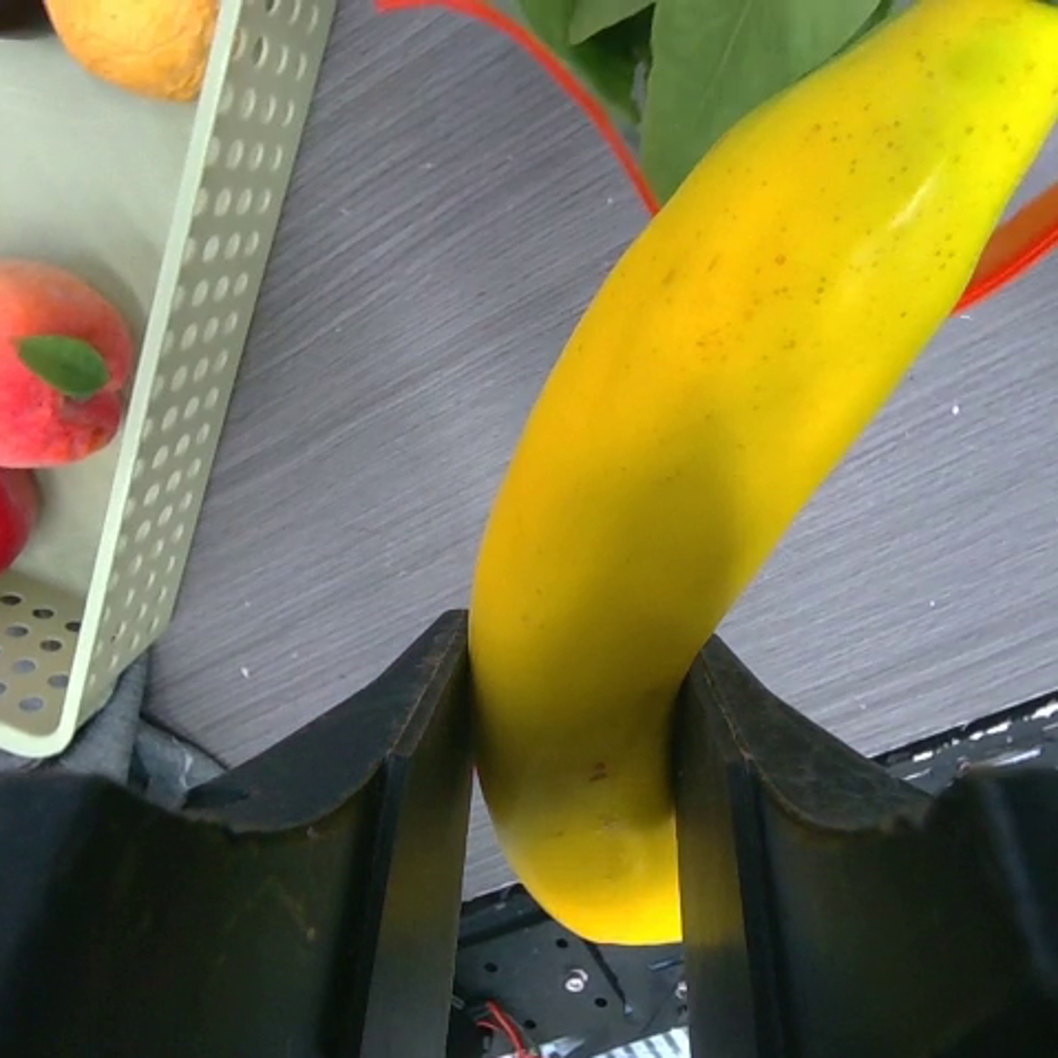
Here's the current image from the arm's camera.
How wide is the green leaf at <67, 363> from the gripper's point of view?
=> 17 mm
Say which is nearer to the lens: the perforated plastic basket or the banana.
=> the banana
